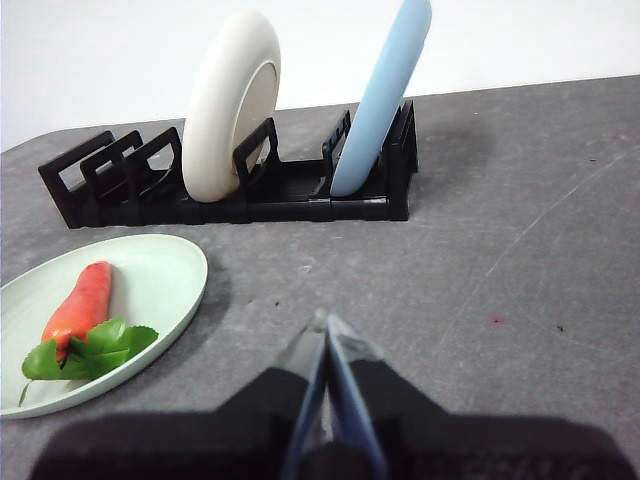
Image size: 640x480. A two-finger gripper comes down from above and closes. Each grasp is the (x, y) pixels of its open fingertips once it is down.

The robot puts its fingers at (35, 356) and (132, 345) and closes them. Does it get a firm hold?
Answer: No

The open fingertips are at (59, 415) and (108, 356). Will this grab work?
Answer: No

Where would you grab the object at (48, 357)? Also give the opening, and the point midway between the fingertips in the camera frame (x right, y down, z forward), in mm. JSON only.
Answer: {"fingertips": [[45, 409], [67, 363]], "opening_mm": 37, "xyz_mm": [-170, 92, 284]}

